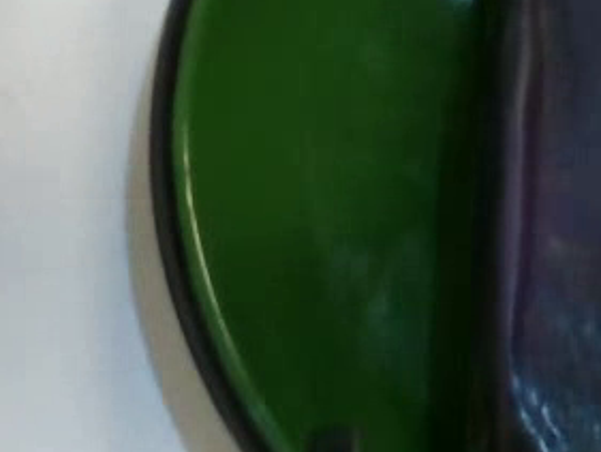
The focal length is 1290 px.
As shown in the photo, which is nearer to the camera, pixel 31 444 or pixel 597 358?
pixel 597 358

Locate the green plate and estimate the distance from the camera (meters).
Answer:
[317,146], 0.270 meters

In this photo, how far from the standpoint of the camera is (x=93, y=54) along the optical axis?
279 mm

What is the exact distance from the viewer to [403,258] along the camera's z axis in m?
0.267

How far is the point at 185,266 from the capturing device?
9.15 inches

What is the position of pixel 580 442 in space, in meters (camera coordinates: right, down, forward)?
(0.049, 0.038, 0.223)

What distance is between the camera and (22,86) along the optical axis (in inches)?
10.86

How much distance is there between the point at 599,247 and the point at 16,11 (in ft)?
0.438

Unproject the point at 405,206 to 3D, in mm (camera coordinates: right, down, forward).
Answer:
(22, -4, 271)

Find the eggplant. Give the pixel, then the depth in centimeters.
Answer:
(584, 236), 23.4 centimeters

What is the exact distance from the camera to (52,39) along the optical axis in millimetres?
280

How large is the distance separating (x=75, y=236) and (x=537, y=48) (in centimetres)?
10.0

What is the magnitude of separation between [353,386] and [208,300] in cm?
3.9

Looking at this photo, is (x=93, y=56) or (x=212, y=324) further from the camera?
(x=93, y=56)

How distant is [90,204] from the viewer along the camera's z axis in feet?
0.882

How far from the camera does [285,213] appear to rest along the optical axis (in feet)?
0.848

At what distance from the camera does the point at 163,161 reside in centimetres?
23.8

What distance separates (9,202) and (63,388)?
0.132 feet
